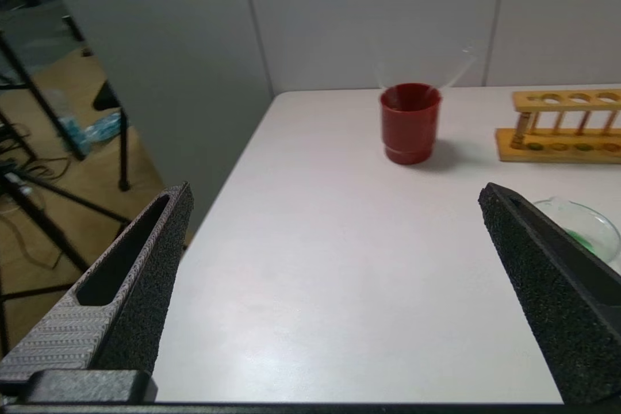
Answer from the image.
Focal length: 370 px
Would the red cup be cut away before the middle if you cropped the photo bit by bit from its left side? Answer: no
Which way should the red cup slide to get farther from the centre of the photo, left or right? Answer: right
